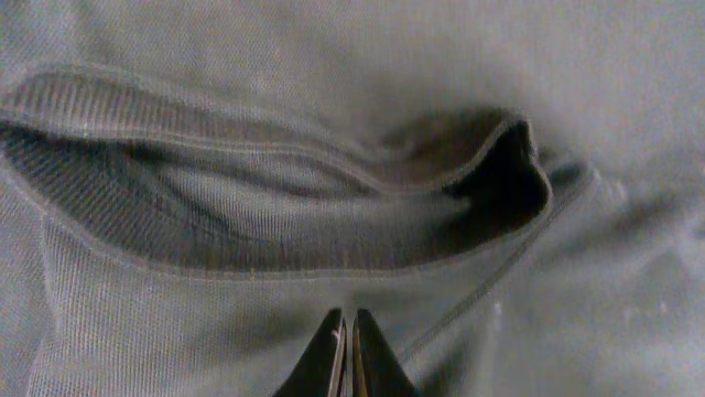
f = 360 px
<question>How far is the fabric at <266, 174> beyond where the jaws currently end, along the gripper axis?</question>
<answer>3.5 centimetres.</answer>
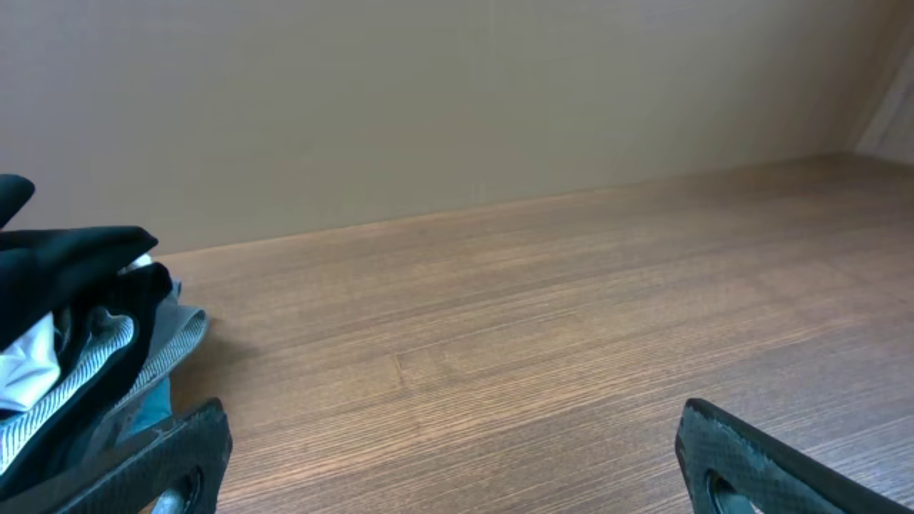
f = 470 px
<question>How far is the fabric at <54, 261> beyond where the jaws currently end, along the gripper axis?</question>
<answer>15.7 centimetres.</answer>
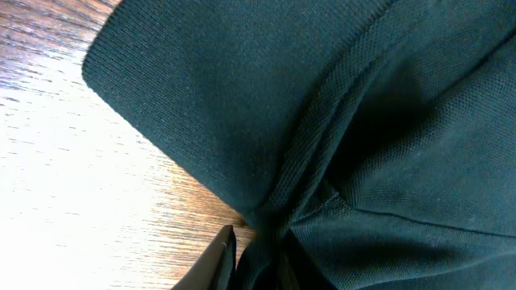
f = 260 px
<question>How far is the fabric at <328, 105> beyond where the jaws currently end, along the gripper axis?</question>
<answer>1.8 centimetres.</answer>
